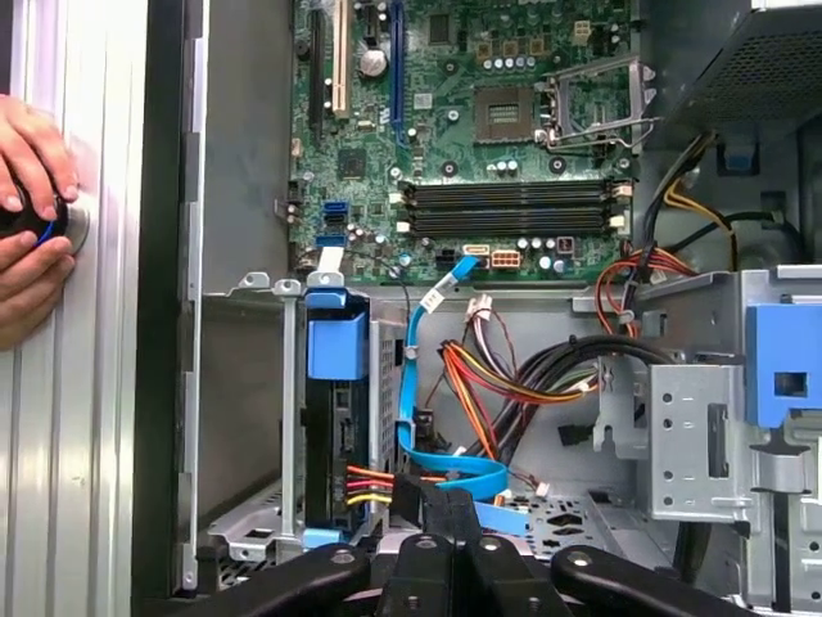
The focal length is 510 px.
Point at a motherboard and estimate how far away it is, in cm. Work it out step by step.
Position in the image: (477, 130)
Endpoints: (292, 142), (628, 142)
Apparent size = 628 - 292 = 336 px
Physical size ≈ 23.4 cm
Distance from the camera = focal length · physical size / apparent size = 510 · 23.4 / 336 = 35.5 cm
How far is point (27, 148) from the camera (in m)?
0.39
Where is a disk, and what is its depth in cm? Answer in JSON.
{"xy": [337, 347], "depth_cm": 22.4}
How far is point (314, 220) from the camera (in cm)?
37.4
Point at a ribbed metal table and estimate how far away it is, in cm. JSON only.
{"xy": [90, 450], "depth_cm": 41.8}
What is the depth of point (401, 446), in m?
0.28
